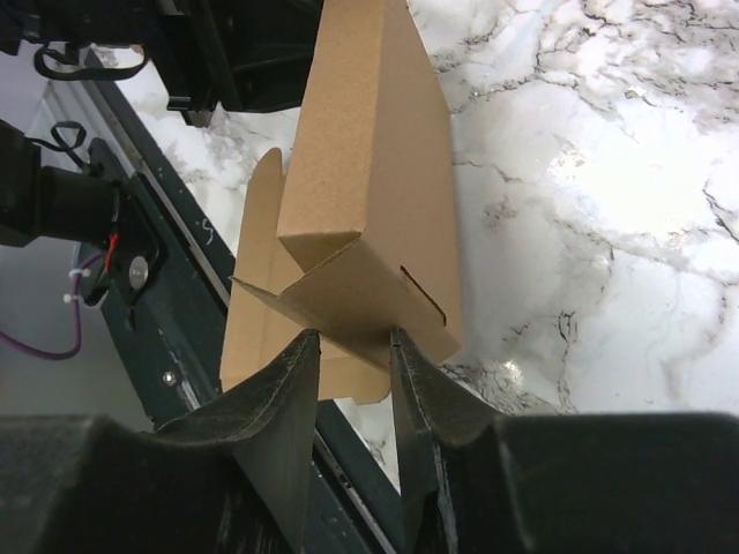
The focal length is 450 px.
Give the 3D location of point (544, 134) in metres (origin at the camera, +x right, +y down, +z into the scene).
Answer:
(0.080, -0.067, 0.210)

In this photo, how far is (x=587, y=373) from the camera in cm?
19.0

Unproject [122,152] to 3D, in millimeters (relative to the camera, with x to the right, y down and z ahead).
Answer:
(-250, -127, 451)

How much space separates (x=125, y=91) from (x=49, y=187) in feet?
0.483

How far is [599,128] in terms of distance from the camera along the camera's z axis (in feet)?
0.643

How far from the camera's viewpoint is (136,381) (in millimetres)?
389

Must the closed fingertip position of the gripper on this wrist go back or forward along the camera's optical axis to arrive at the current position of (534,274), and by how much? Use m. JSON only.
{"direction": "forward", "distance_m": 0.058}

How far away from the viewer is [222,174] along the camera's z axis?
0.352m

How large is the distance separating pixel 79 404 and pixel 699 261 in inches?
20.54

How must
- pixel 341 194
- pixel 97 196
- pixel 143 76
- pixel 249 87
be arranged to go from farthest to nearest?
1. pixel 143 76
2. pixel 97 196
3. pixel 249 87
4. pixel 341 194

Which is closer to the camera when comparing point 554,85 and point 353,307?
point 353,307

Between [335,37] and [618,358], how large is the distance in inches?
6.43

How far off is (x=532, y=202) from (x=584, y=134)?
0.036 metres

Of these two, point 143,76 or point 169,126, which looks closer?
point 169,126

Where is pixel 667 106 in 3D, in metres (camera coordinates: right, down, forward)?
(0.120, -0.070, 0.182)

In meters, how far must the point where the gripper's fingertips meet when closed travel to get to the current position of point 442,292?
0.038

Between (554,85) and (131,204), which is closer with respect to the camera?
(554,85)

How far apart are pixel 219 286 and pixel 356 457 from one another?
16.8 cm

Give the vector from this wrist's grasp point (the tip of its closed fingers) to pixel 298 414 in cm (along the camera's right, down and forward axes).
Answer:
(-1.1, 1.1, -4.6)

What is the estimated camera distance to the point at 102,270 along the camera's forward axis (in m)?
0.444

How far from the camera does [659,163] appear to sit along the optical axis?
18.2 cm

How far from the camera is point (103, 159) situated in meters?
0.460

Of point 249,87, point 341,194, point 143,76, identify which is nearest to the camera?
point 341,194

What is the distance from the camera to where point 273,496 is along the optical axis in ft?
0.258

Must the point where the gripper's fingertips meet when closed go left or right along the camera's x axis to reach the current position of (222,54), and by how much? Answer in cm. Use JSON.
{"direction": "left", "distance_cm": 5.5}

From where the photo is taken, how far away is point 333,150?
4.85 inches

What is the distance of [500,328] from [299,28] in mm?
158
